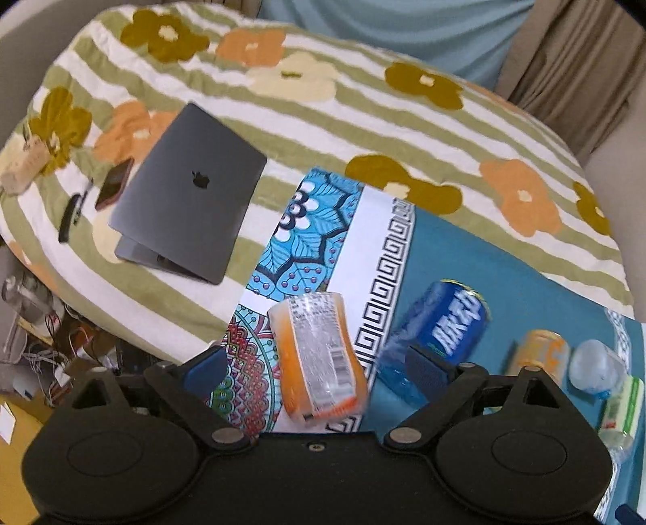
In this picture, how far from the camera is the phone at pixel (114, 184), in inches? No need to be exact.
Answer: 19
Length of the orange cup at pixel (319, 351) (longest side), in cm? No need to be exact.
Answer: 8
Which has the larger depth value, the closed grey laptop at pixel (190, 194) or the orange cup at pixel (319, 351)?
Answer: closed grey laptop
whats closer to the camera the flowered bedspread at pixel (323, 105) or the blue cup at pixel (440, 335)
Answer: blue cup
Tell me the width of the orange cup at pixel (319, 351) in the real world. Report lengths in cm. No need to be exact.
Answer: 5
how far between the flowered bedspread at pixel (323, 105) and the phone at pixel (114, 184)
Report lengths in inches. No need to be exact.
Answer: 20
